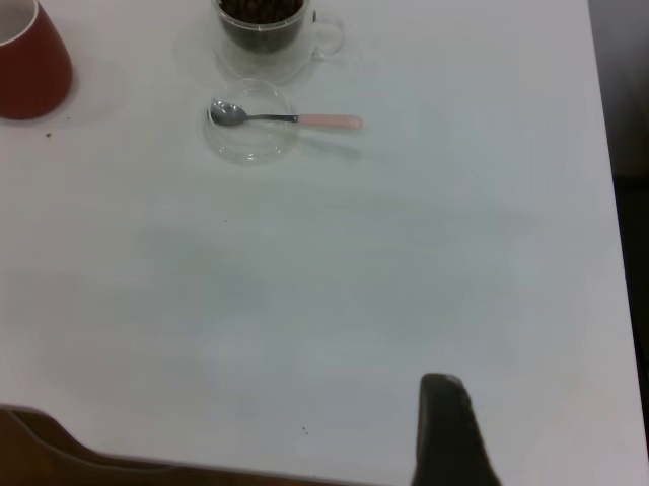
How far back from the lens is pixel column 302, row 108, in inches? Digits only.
23.3
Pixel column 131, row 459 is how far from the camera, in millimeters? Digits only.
444
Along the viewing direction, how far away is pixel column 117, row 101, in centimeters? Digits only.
58.5
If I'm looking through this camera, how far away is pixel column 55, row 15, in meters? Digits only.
0.630
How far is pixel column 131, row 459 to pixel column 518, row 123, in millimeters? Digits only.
449
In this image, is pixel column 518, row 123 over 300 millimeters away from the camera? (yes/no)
yes
